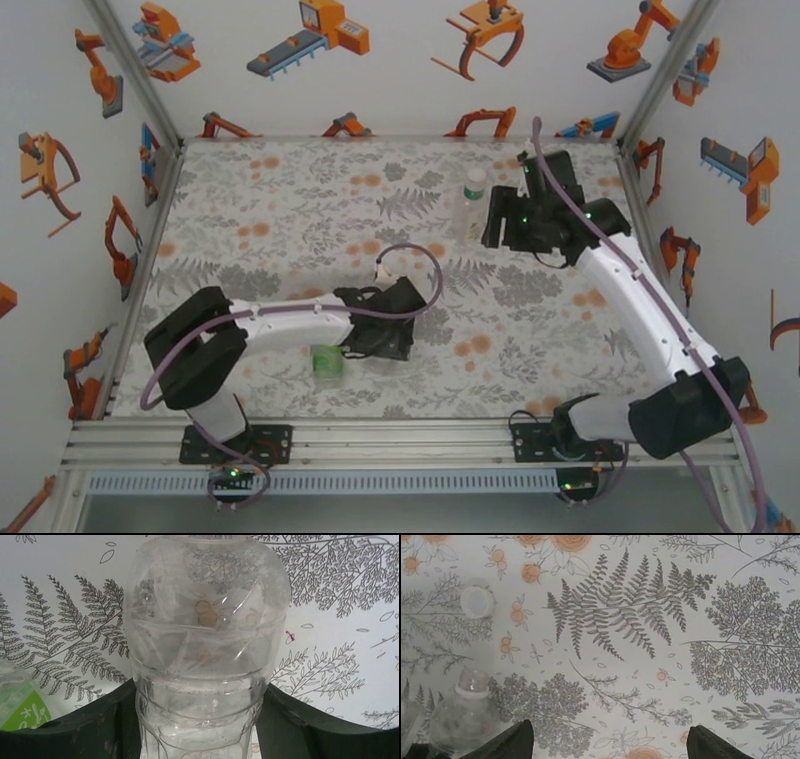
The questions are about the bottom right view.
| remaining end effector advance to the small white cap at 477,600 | 220mm |
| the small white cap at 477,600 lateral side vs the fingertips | left |
